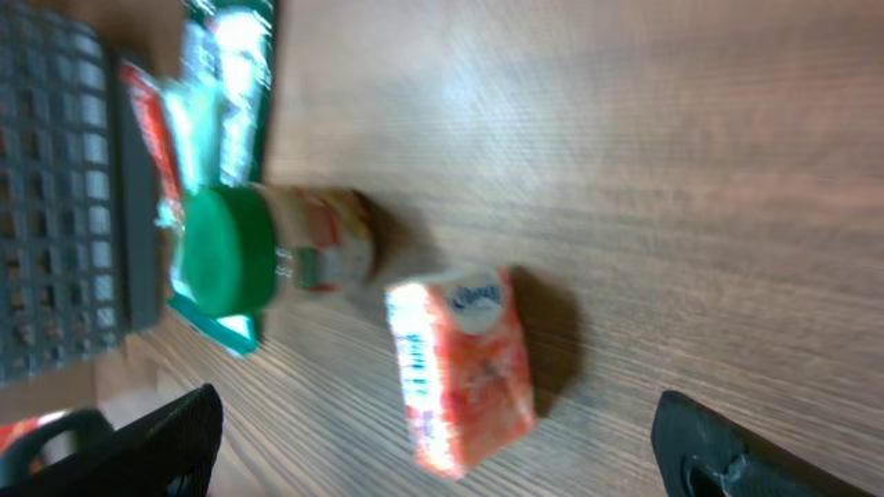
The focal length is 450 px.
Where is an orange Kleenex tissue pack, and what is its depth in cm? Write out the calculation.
Position in the image: (456, 326)
Edges: (446, 272), (480, 461)
Span in the image = sqrt((480 - 446)^2 + (461 - 272)^2) = 192 px
Real span: about 7.2 cm
Distance = focal length * real span / span in the image = 450 * 7.2 / 192 = 16.9 cm
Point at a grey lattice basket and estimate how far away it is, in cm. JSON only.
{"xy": [62, 298], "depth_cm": 43.7}
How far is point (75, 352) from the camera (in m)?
0.46
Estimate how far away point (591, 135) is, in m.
0.17
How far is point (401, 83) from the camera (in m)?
0.23
